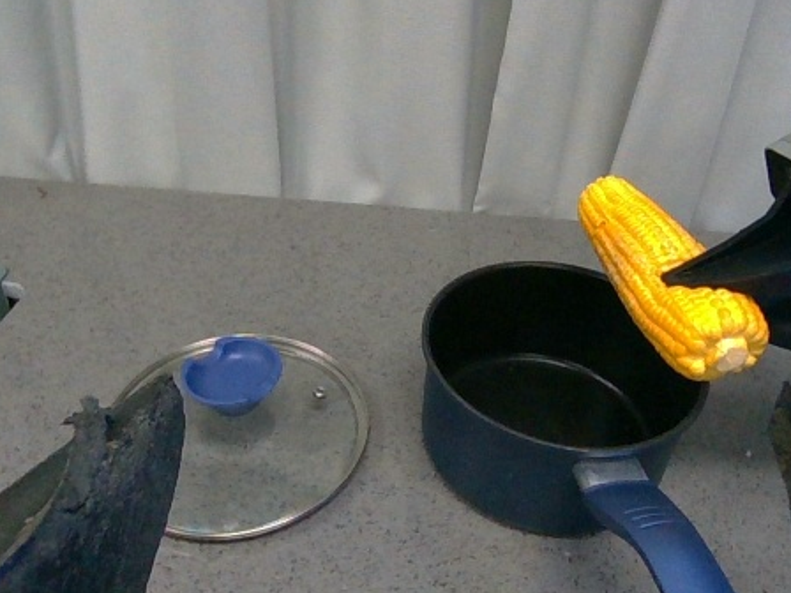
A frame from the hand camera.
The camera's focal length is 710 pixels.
The side-to-side move that centers the gripper on the corn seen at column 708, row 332 is 4.9 inches to the right.
From where the picture was taken, the lid seen at column 276, row 419 is about 18.5 inches away.
The z-distance from the camera to the corn is 12.2 inches.
For the fingers to line up with the lid seen at column 276, row 419, the hand should shift 3.8 inches to the left.
